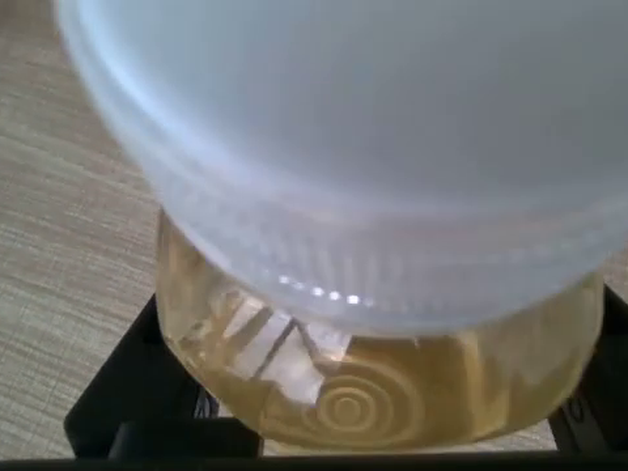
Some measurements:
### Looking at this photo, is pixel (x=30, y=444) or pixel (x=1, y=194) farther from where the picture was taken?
Pixel (x=1, y=194)

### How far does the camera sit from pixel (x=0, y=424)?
197 mm

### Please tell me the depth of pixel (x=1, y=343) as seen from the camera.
208 mm

